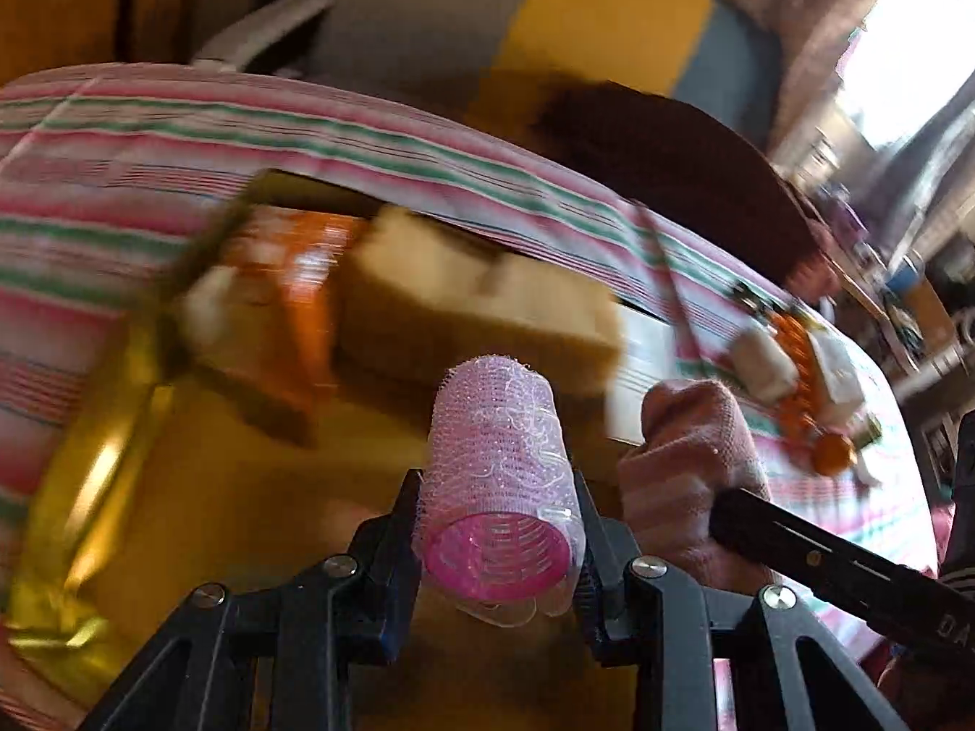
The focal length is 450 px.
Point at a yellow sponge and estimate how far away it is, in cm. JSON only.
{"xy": [428, 297], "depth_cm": 19.2}
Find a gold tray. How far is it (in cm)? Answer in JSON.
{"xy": [162, 493], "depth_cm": 15.5}
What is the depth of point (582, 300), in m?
0.229
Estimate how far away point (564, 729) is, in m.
0.166
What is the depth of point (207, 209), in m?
0.239
